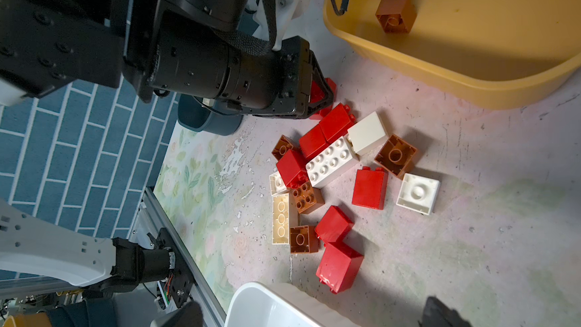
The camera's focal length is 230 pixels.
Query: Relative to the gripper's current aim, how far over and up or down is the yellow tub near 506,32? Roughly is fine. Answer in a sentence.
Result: In the plane normal to the approach direction, the tool must move to align with the yellow tub near 506,32 by 18 centimeters right and 11 centimeters up.
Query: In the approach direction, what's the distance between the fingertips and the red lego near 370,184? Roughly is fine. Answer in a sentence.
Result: To be level with the red lego near 370,184, the gripper must still advance 16 centimeters.
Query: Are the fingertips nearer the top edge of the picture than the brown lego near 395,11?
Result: No.
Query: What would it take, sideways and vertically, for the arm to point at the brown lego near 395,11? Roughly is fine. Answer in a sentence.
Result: Aligning the claw with the brown lego near 395,11 in the gripper's own frame takes 9 centimeters right and 13 centimeters up.
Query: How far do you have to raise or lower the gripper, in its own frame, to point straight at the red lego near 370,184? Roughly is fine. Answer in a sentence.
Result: The up/down move of the end effector in its own frame that lines it up with the red lego near 370,184 is 3 centimeters down.
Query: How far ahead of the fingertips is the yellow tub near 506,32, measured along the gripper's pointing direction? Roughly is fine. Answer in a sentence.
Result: The remaining forward travel before the fingers are even with the yellow tub near 506,32 is 18 centimeters.
